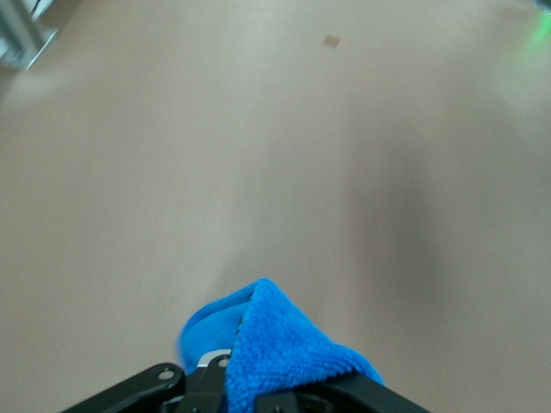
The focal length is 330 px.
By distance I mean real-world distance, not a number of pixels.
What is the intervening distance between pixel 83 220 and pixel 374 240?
325mm

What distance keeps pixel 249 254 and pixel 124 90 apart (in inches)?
11.67

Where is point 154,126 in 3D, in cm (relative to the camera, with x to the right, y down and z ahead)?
(-16.1, -10.9, 43.3)

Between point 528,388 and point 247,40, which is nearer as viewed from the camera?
point 528,388

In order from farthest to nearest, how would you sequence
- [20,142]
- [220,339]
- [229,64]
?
[229,64]
[20,142]
[220,339]

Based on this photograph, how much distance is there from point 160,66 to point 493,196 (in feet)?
1.657

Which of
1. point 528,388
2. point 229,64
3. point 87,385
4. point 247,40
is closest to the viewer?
point 87,385

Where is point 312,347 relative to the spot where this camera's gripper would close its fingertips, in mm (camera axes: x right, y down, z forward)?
(21, -19, -60)

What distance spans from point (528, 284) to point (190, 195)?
15.97 inches

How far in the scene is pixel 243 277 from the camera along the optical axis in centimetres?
34.7

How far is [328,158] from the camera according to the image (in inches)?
17.47

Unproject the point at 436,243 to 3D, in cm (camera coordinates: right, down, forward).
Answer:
(18.9, 3.9, 39.7)

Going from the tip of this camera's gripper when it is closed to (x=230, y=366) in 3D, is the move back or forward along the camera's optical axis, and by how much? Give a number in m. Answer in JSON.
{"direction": "back", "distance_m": 0.062}

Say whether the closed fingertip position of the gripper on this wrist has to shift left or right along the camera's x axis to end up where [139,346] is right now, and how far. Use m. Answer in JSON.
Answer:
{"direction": "left", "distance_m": 0.117}

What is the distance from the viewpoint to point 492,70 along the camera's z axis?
591 mm

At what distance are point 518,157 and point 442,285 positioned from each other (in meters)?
0.262

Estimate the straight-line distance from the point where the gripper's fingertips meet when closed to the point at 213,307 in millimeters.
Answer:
41

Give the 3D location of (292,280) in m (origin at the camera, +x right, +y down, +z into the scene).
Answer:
(0.015, 0.074, 0.352)

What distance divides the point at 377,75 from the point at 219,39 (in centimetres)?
26.5

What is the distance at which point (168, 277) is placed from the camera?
338 mm

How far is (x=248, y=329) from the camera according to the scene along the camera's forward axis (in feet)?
0.362

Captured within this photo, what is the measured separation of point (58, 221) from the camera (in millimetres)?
353

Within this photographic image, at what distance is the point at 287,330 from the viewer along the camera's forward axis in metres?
0.117

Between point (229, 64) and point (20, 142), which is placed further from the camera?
point (229, 64)

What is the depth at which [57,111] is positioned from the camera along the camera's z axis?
16.77 inches

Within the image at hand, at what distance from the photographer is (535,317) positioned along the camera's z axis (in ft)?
1.195
